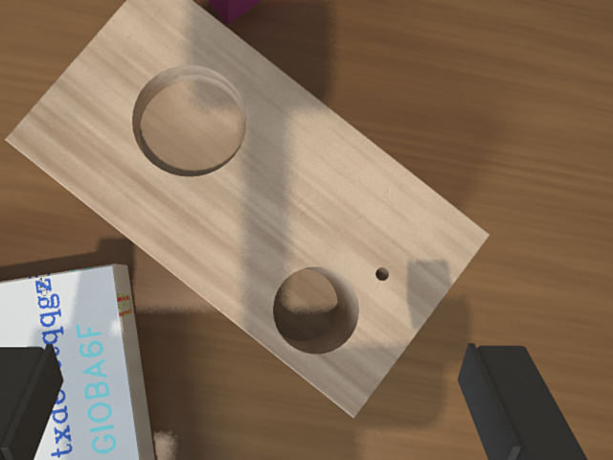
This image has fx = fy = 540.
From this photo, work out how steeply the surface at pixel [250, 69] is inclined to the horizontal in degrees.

0

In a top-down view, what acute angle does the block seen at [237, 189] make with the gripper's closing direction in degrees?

38

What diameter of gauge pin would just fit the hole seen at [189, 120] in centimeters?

5

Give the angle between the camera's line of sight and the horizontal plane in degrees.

81

